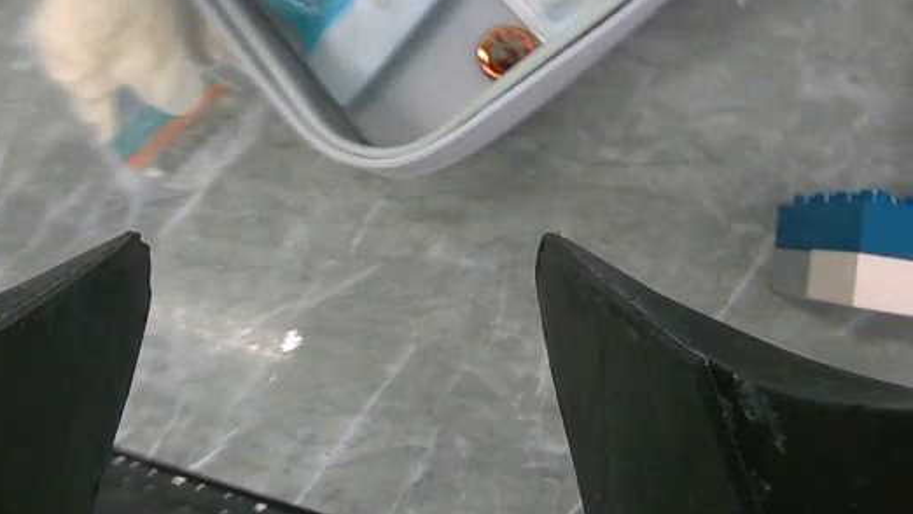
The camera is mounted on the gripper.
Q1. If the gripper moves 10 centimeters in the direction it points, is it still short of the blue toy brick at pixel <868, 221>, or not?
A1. no

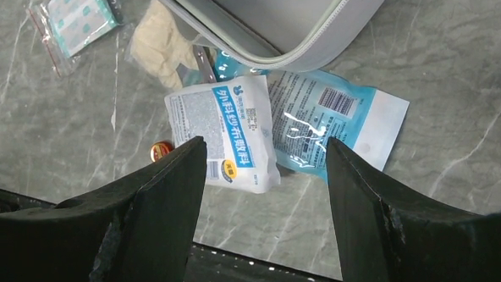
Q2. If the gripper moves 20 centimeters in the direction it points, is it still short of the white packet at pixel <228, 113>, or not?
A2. no

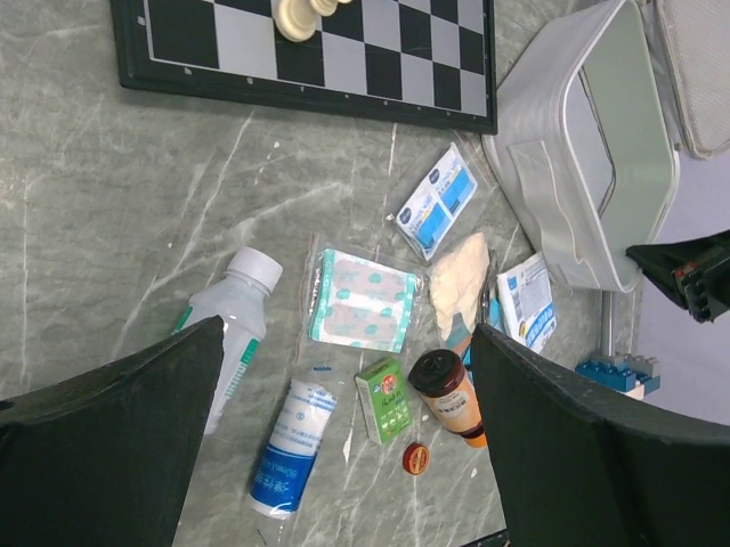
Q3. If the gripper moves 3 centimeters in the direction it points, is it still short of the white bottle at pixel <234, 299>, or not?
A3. yes

